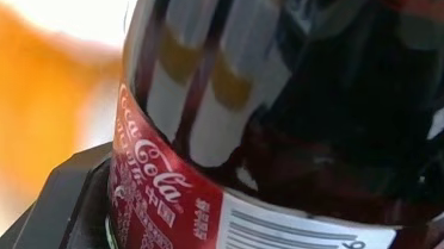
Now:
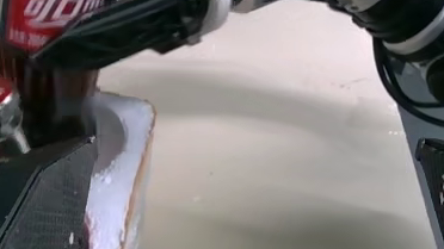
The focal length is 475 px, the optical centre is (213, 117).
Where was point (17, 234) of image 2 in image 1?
on the gripper
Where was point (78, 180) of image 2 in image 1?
on the gripper
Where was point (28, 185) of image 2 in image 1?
on the gripper
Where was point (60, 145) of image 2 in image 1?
on the gripper
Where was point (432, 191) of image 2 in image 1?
on the gripper
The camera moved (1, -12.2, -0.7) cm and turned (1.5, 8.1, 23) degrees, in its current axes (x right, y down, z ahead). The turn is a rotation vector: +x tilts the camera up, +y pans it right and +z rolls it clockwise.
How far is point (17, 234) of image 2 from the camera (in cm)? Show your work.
In image 1: it moves with the camera, so can't triangulate
Depth ≈ 6.4 cm
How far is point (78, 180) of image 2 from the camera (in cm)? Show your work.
In image 1: it moves with the camera, so can't triangulate
Depth ≈ 9.1 cm
